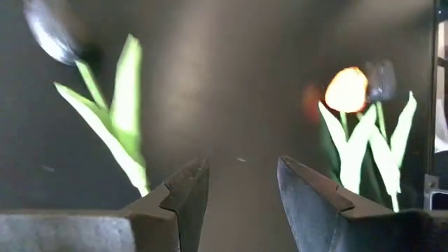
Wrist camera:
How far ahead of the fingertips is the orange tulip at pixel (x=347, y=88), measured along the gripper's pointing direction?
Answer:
0.125 m
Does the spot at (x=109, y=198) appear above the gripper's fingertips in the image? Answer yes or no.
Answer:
no
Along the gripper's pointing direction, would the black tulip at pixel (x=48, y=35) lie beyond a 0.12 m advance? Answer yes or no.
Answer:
no
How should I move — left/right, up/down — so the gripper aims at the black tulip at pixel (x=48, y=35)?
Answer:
0.127 m to the left, 0.062 m up
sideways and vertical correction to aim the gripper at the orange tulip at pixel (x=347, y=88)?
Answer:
0.109 m to the right, 0.016 m up
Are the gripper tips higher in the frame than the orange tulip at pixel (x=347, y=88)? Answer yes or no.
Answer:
no
